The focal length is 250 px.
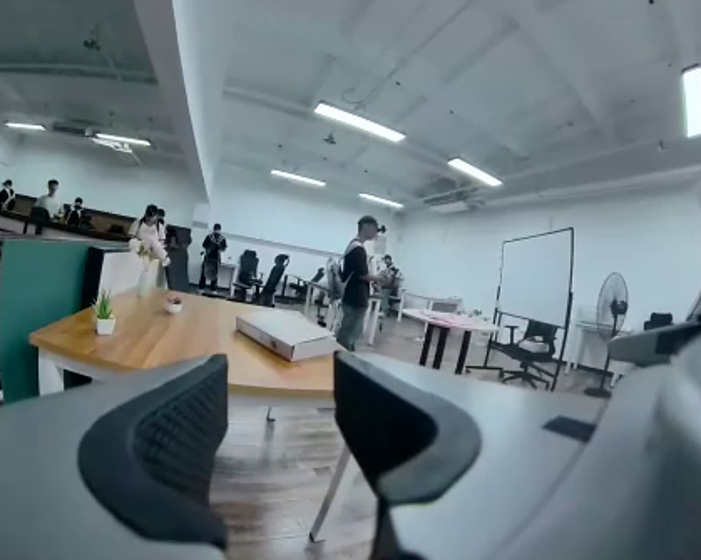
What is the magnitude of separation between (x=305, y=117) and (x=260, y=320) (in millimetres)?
3660

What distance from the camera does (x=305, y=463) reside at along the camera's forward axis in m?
1.275

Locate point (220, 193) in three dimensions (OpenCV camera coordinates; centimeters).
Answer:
(-265.8, -177.7, 450.3)

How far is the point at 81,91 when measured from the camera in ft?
6.159

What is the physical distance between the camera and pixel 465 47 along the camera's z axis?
210.4 cm

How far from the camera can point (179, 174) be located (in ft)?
13.467

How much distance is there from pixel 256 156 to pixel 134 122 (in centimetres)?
274.0

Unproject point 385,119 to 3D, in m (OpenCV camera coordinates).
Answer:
(0.692, -2.554, 3.668)

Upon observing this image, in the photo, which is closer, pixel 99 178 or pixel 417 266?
pixel 99 178

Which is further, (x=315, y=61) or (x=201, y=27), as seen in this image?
(x=315, y=61)

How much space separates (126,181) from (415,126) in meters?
5.753

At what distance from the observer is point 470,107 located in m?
3.155

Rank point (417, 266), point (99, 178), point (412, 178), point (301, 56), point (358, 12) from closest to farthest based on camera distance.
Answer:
point (358, 12)
point (301, 56)
point (99, 178)
point (412, 178)
point (417, 266)

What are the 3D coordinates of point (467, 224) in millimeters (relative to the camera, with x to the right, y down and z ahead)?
(2776, -1199, 5849)

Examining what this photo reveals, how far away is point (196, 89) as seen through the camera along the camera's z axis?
4.703 ft

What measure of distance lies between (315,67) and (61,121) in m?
5.573

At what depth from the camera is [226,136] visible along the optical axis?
13.509 feet

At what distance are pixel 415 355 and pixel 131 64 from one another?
19.302 ft

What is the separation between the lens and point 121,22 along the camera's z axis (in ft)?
3.534

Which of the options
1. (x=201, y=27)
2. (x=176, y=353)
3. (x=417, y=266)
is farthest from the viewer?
(x=417, y=266)

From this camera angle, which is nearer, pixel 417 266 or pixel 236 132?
pixel 236 132

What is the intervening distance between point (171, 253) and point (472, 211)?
19.932 ft

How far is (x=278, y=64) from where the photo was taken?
2.399 m
